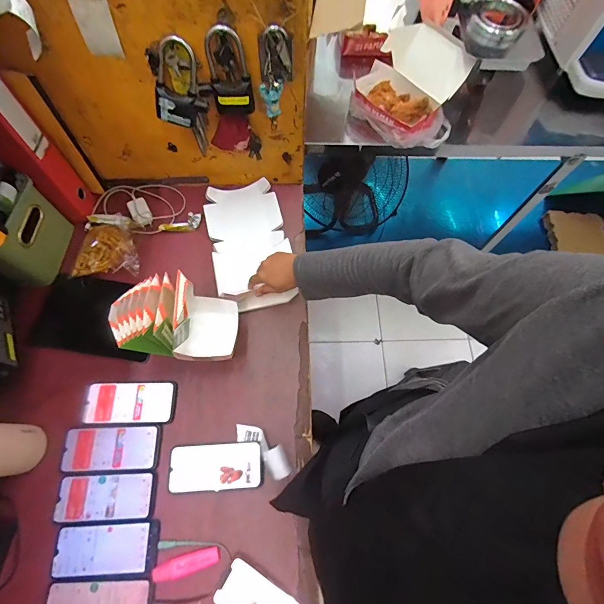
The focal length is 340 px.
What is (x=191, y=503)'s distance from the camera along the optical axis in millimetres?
587

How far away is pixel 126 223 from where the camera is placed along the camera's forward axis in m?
0.781

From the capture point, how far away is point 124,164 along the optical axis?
2.515 ft

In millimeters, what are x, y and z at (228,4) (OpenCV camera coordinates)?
(-110, -444, 502)

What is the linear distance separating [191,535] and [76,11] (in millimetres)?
845

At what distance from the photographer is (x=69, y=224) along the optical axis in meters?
0.775

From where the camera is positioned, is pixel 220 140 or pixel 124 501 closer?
pixel 124 501

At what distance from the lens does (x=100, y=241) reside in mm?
760

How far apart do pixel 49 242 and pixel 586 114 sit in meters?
1.409

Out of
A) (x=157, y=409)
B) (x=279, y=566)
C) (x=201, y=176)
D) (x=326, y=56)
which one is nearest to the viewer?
(x=279, y=566)

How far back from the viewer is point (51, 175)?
694 mm

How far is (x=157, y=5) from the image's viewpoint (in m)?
0.502

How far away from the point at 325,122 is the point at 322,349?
0.924 metres

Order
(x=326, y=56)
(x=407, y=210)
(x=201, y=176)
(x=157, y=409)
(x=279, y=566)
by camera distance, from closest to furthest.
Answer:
(x=279, y=566)
(x=157, y=409)
(x=201, y=176)
(x=326, y=56)
(x=407, y=210)

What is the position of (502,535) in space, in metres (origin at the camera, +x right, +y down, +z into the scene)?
(0.120, 0.140, 0.201)

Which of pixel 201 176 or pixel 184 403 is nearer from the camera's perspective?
pixel 184 403

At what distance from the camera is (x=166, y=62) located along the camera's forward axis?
1.833 feet

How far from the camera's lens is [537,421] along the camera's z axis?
0.683ft

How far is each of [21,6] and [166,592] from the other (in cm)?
86.9

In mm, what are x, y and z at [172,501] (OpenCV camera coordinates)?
(-227, 350, 589)

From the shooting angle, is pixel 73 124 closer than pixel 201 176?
Yes

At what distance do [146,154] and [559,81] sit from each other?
3.723 ft

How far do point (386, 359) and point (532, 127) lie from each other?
3.235 ft
